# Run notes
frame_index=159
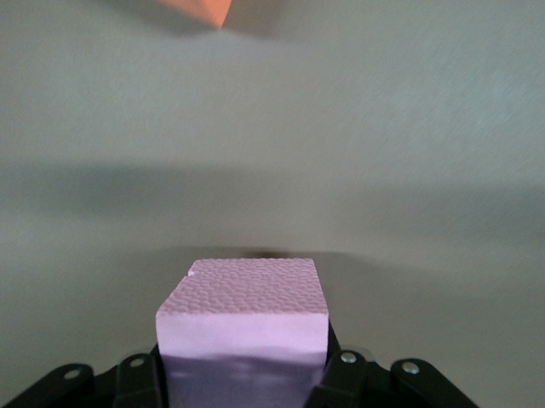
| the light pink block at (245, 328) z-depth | 4.6 inches |
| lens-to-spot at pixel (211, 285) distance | 5.6 inches |
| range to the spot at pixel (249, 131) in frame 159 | 7.7 inches |
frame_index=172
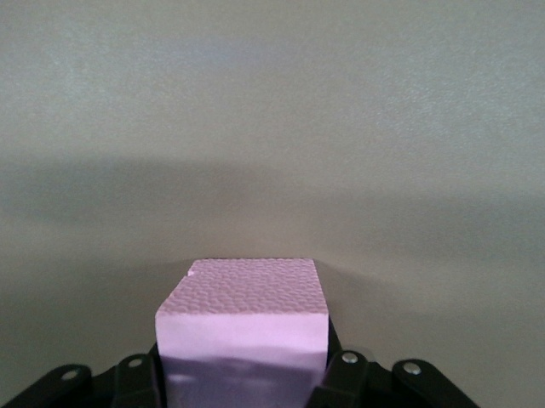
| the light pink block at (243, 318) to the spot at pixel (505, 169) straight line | 5.6 inches |
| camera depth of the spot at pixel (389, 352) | 7.0 inches |
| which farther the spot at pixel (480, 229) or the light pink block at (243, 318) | the spot at pixel (480, 229) |
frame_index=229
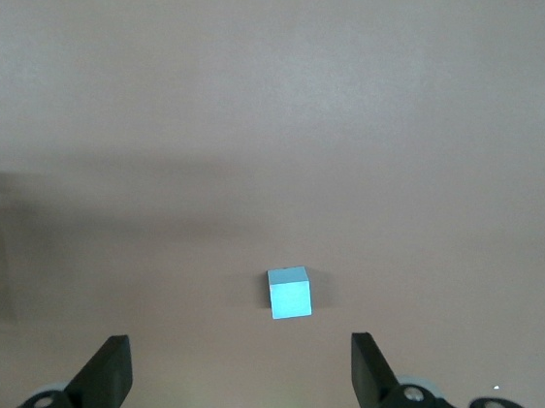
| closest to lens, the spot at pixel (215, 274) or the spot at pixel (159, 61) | the spot at pixel (159, 61) |
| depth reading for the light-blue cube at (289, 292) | 23.1 inches |
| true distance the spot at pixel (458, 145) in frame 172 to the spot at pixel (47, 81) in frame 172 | 7.8 inches |
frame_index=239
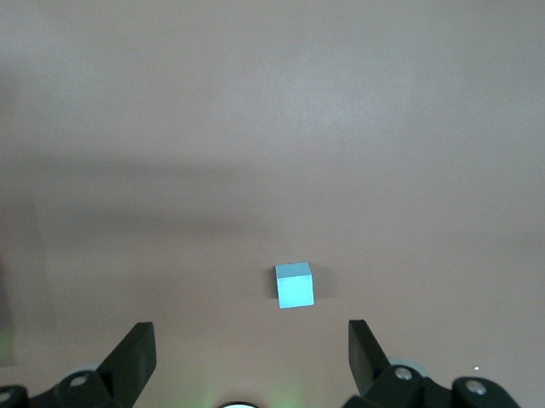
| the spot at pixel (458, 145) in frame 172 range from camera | 6.1 inches |
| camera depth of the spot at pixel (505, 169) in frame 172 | 6.2 inches |
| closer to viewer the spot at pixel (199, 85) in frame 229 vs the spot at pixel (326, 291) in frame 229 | the spot at pixel (199, 85) in frame 229 |
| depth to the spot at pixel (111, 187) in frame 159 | 8.0 inches |
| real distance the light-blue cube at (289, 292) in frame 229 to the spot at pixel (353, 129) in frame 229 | 10.8 inches |
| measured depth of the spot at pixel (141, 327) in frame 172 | 7.0 inches |
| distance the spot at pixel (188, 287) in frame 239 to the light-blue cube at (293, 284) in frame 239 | 8.2 inches |
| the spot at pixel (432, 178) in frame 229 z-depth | 23.8 inches |
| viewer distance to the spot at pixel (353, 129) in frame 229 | 22.9 inches |
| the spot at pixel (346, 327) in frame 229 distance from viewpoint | 26.2 inches |
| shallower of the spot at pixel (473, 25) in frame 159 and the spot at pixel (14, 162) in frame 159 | the spot at pixel (473, 25) in frame 159 |
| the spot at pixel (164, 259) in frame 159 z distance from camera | 8.3 inches |
